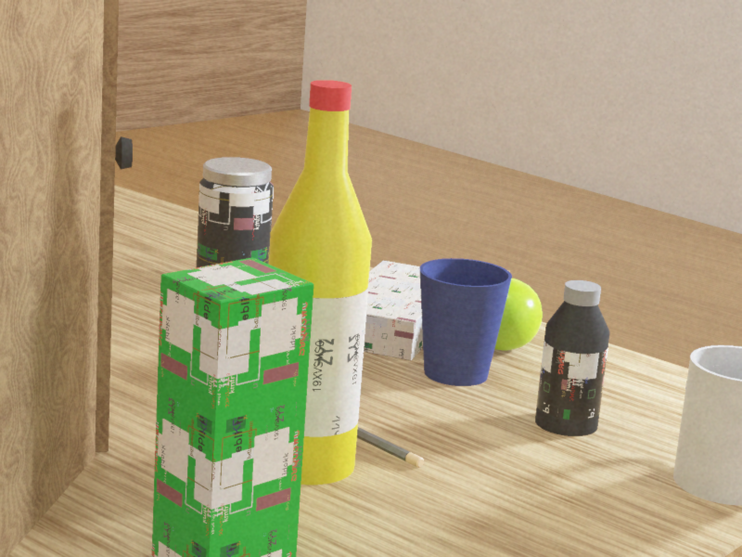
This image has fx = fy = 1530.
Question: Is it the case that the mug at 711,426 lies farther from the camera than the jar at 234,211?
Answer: Nope.

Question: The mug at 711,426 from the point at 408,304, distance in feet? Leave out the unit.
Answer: 1.3

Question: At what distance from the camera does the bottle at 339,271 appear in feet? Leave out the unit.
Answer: 3.7

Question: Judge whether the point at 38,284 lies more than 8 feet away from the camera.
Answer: Nope.

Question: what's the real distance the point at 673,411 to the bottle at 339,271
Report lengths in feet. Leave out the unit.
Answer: 1.3

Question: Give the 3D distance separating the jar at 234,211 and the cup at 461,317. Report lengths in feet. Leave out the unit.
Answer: 1.0

